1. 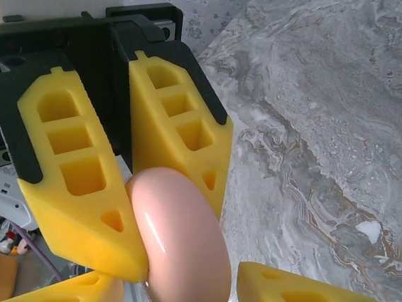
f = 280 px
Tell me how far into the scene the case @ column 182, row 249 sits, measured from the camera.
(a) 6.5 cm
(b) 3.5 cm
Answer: a
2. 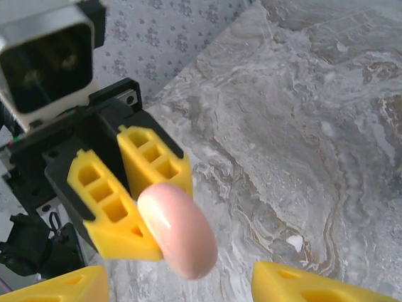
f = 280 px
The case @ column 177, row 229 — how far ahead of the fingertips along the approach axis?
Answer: 2.4 cm
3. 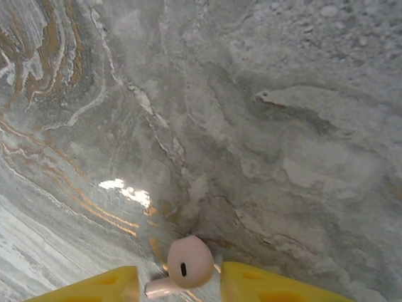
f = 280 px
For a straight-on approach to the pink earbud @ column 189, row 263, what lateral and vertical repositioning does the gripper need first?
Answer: 0.3 cm to the right, 1.0 cm up
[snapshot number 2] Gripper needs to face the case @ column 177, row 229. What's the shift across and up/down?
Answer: 0.1 cm to the left, 0.1 cm up
